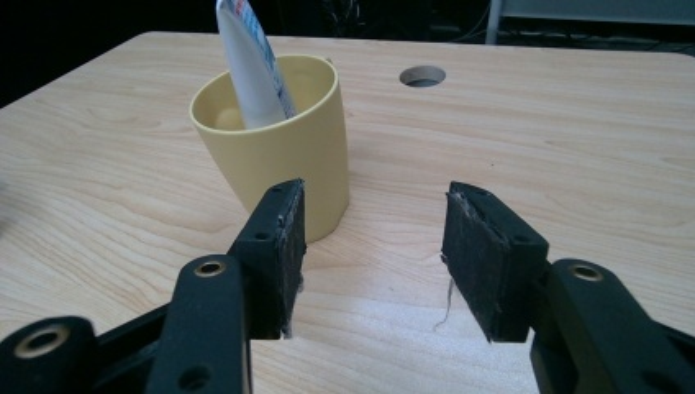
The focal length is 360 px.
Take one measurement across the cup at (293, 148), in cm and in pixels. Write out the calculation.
Physical size ≈ 7.5 cm
Endpoints: (215, 161), (345, 141)
Size in pixels = √((345 - 215)² + (161 - 141)²) = 132 px
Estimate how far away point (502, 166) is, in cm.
27.3
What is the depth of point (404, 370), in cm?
18.2
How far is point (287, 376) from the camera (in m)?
0.188
